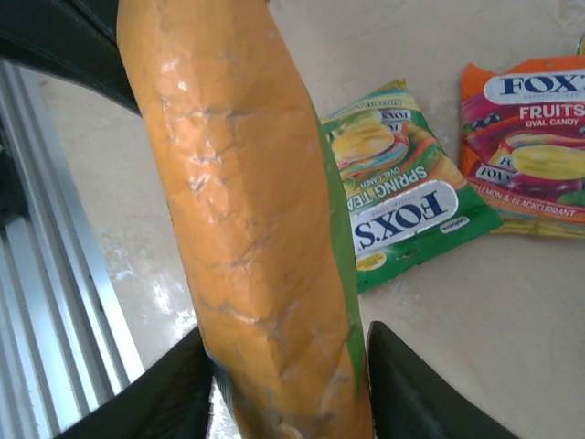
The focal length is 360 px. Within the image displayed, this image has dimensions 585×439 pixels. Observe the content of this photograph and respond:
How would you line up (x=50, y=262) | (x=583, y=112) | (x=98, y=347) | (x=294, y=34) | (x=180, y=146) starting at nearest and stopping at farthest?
(x=180, y=146)
(x=583, y=112)
(x=98, y=347)
(x=50, y=262)
(x=294, y=34)

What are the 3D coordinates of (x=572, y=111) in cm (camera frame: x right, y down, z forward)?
(22.8, -8.6, 28.9)

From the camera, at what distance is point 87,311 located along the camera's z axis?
342mm

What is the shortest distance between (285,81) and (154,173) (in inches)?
13.59

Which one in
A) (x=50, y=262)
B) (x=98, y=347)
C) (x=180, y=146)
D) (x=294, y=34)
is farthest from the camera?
(x=294, y=34)

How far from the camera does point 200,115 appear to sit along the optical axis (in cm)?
5.8

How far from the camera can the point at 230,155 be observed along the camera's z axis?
0.059 m

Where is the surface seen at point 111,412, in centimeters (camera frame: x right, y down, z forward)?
(-2.9, 3.2, 5.8)

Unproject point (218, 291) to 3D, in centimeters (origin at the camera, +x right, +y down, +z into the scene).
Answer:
(-1.3, 1.3, 6.5)

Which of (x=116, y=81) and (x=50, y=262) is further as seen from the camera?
(x=50, y=262)

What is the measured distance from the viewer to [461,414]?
5.8 centimetres

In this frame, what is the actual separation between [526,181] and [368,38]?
8.59 inches

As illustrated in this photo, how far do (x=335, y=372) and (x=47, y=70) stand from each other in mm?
88

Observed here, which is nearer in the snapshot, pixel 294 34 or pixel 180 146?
pixel 180 146

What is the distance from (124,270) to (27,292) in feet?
0.349

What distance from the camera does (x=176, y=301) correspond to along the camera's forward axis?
1.083 ft

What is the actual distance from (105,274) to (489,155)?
0.367 m

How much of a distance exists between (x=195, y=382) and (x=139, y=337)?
0.286 m

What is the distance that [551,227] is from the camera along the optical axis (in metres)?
0.279

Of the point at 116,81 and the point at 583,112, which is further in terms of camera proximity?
the point at 583,112

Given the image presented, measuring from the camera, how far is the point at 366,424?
0.268ft

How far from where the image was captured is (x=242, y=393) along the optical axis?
0.072 meters

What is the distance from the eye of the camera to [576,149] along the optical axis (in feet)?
0.914
